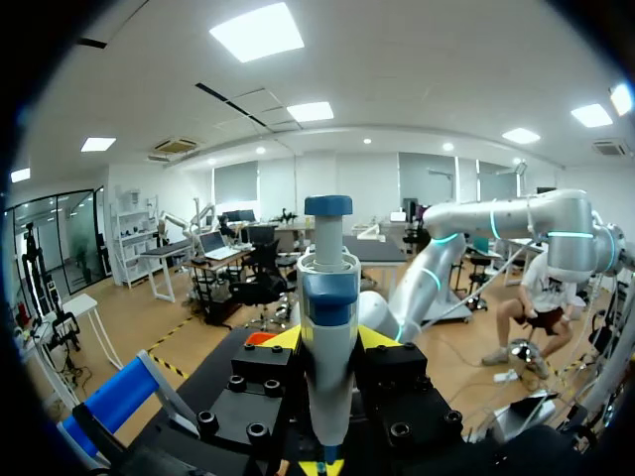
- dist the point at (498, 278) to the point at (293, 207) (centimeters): 492
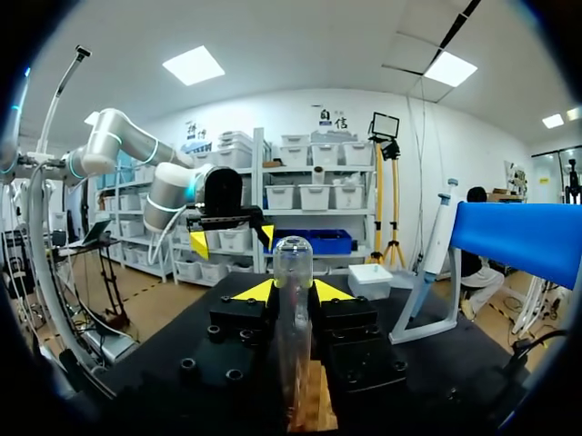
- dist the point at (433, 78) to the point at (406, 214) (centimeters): 191
